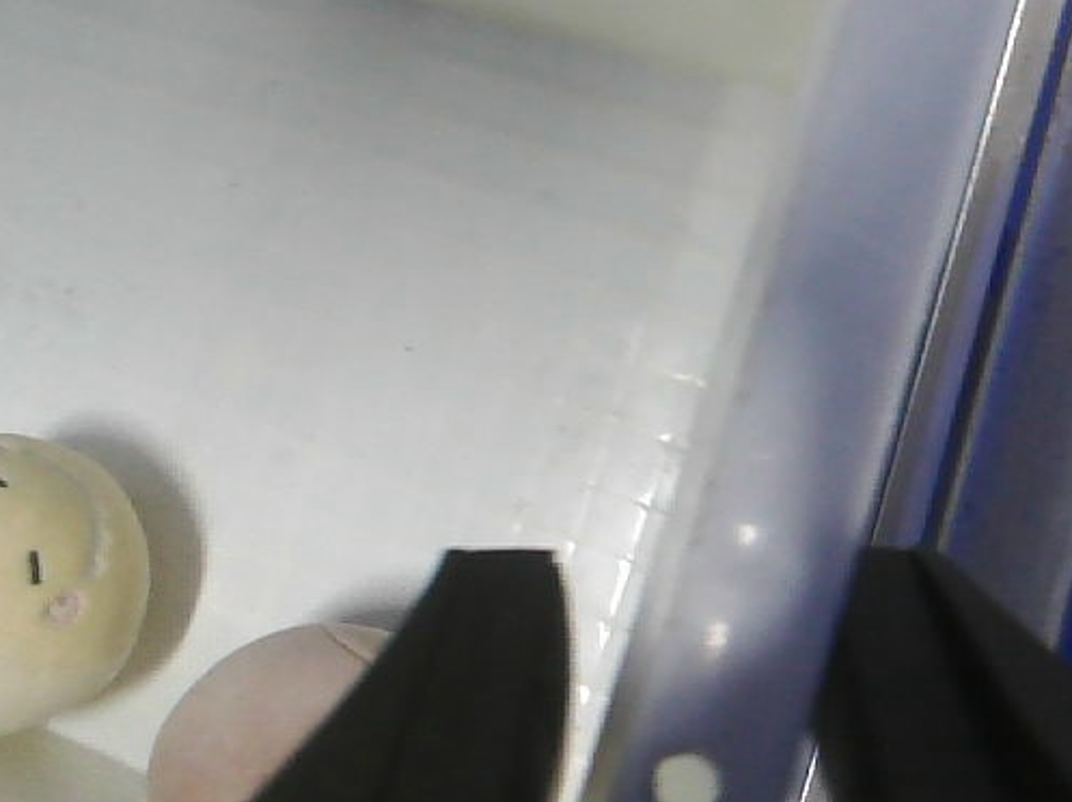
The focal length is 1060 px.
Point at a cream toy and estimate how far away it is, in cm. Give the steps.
Position in the image: (57, 578)
Endpoints: (72, 449), (72, 710)
Span in pixels = 710 − 449 = 261 px
Actual span ≈ 7.1 cm
Depth = focal length × actual span ÷ span in pixels = 1060 × 7.1 ÷ 261 = 28.8 cm
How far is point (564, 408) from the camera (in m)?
0.317
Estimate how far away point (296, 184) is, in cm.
34.7
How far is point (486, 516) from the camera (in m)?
0.316
